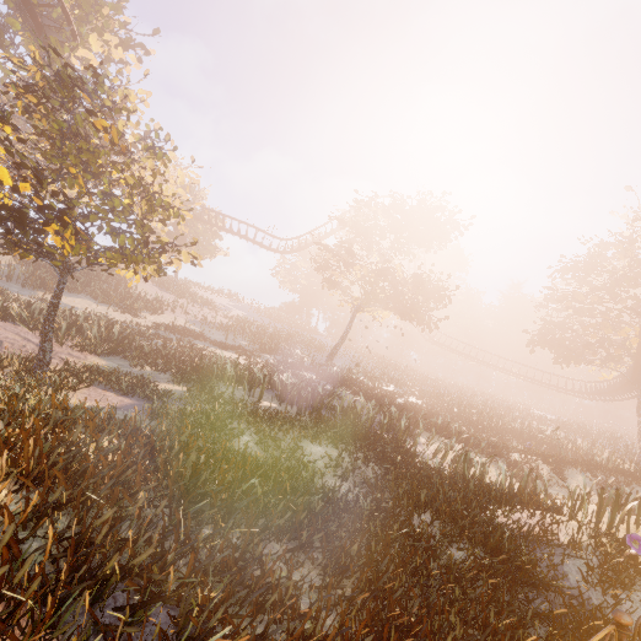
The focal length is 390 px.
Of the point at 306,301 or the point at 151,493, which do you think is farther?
the point at 306,301

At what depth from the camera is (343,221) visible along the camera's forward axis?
3034 centimetres

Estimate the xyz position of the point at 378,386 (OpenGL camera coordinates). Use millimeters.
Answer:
(4730, -5275, -31075)

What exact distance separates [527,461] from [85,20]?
33.5 metres

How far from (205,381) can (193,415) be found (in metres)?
4.73

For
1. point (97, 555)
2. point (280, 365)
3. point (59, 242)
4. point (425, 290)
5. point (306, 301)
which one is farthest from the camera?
point (306, 301)

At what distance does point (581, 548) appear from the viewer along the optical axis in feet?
21.8

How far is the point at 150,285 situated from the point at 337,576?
4425cm

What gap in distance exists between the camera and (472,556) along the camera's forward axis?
221 inches

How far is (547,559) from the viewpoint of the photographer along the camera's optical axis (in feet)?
21.4

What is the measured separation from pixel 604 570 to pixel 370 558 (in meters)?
4.41

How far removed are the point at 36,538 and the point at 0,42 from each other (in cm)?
2382

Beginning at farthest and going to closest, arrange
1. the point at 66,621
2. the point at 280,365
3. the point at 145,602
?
1. the point at 280,365
2. the point at 145,602
3. the point at 66,621

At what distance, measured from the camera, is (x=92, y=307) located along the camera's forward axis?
26.8 metres

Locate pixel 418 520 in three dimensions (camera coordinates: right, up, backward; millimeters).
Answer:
(1745, -3543, -6822)

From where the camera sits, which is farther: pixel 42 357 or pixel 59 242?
pixel 42 357

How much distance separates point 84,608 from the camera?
2.46 meters

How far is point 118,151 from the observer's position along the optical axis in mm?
11457

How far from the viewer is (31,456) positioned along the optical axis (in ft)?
11.8

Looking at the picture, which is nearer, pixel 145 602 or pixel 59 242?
pixel 145 602

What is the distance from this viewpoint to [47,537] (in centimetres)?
290

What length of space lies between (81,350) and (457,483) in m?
12.5

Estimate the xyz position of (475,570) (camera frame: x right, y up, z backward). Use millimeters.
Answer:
(2264, -3629, -5529)
